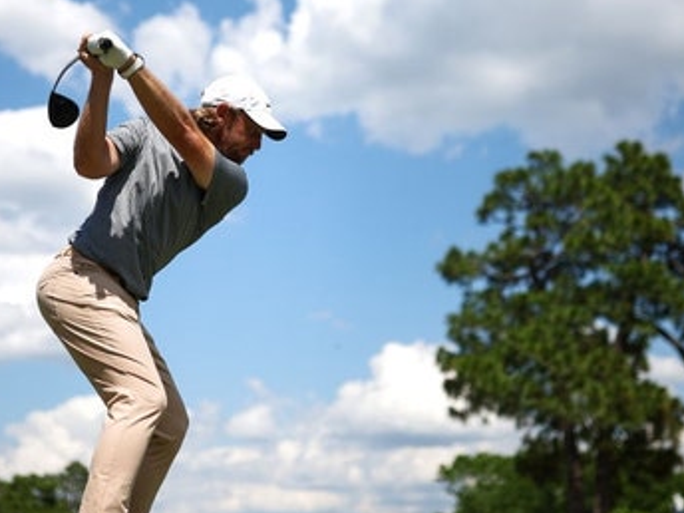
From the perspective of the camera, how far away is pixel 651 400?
1381 inches

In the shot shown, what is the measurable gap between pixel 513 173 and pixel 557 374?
8.68 metres

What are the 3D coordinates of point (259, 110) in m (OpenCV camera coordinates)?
(-0.39, -0.69, 5.37)

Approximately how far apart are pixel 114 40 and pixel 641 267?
1320 inches

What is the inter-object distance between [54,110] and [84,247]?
0.65 m

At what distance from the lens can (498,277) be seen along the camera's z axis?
1578 inches

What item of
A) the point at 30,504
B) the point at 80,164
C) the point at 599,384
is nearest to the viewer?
the point at 80,164

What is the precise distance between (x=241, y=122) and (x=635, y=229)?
112 ft

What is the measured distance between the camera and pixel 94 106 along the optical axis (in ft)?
16.0

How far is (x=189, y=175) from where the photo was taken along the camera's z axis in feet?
17.5

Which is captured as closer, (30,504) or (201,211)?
(201,211)

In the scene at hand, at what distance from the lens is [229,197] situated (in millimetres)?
5440

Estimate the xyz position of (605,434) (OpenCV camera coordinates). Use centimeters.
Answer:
(820, 555, 3611)

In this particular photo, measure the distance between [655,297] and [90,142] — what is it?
33736mm

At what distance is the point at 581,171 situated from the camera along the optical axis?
40.3m

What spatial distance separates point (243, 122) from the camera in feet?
17.7

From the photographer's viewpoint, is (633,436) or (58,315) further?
(633,436)

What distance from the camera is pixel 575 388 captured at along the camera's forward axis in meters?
35.3

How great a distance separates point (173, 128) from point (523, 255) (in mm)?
35622

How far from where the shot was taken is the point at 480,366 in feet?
120

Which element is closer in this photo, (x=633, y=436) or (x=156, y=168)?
(x=156, y=168)

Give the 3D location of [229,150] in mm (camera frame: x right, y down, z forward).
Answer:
(-542, -513, 5508)

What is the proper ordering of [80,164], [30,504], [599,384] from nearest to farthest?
[80,164] < [599,384] < [30,504]
